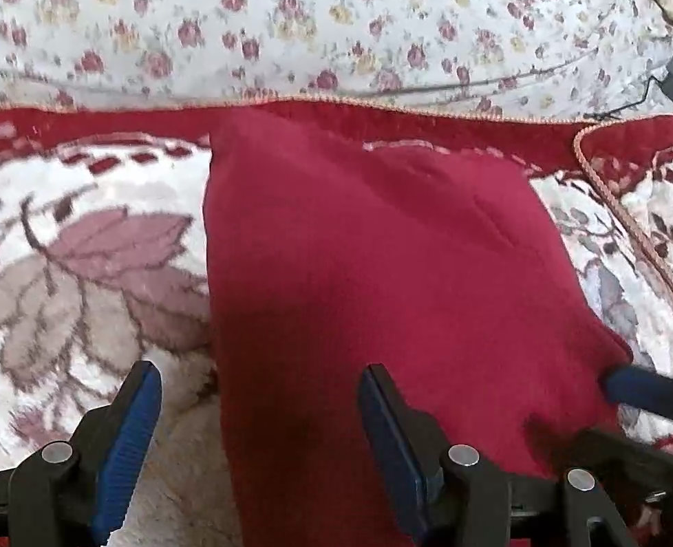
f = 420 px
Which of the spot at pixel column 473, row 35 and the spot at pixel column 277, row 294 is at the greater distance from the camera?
spot at pixel column 473, row 35
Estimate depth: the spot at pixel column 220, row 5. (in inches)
14.4
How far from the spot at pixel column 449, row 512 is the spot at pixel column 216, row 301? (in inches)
4.8
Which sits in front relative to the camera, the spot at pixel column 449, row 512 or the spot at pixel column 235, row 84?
spot at pixel column 449, row 512
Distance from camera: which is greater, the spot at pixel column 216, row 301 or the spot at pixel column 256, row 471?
spot at pixel column 216, row 301
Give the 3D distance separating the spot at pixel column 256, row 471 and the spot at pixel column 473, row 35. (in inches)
21.1
